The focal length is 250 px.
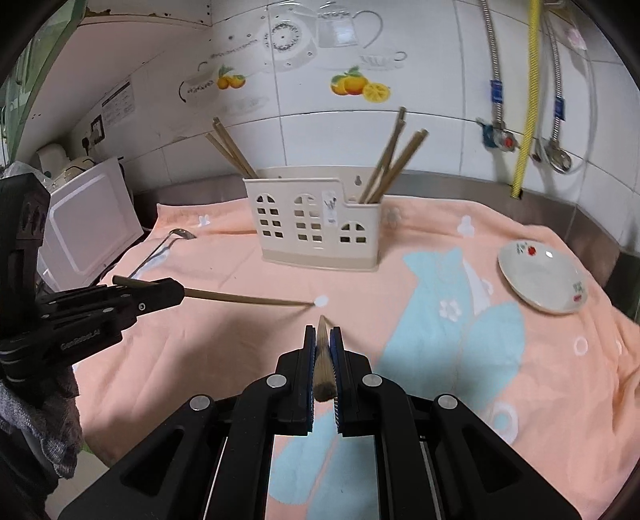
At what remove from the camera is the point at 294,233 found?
0.35 meters

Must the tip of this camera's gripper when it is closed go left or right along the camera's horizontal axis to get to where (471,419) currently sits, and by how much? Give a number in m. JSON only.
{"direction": "right", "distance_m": 0.044}

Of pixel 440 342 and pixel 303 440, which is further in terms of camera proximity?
pixel 440 342

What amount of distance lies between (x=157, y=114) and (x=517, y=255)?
82.2 cm

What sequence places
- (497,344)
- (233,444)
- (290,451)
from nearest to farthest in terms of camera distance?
(233,444) → (290,451) → (497,344)

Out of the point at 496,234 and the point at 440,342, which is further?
the point at 496,234

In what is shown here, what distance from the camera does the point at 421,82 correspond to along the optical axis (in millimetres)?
292

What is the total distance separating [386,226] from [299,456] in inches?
15.55

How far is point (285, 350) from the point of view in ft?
0.88

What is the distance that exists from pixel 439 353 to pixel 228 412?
242mm

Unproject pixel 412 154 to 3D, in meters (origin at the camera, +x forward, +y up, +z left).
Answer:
(0.218, 0.120, -0.095)

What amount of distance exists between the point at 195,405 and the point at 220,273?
1.166 ft

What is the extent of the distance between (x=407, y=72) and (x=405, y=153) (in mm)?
227

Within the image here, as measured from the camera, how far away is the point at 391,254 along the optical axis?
0.40 meters

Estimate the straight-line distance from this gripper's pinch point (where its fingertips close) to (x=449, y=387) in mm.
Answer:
171

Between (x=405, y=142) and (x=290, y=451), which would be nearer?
(x=290, y=451)

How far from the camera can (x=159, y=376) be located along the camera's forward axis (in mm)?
236

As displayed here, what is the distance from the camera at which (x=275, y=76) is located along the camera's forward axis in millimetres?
335

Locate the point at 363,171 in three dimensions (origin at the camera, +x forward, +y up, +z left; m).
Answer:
(0.329, 0.145, -0.064)

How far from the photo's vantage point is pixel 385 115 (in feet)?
1.14

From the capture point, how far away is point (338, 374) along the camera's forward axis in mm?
85

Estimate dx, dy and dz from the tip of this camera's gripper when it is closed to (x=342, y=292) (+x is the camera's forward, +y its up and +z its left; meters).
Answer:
(0.207, 0.009, -0.031)

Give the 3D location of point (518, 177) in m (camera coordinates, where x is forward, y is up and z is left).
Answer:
(0.322, 0.178, -0.371)

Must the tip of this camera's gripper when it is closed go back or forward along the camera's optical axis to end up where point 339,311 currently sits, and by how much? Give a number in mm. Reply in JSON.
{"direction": "forward", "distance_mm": 180}

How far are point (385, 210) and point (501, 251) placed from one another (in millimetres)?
224

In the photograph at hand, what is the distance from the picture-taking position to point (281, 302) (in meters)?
0.33

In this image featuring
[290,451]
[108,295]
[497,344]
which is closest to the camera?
[108,295]
